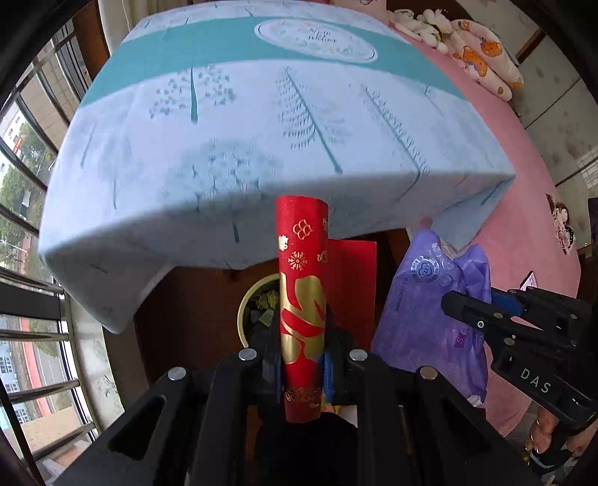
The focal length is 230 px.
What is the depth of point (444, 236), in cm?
42.4
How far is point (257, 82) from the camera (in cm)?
17.4
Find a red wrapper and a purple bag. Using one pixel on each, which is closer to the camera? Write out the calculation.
Red wrapper: pixel (302, 218), depth ~ 7.7 cm
Purple bag: pixel (416, 335), depth ~ 12.9 cm
Comparison: 7.7 < 12.9
Closer: red wrapper
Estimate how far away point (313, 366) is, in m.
0.080
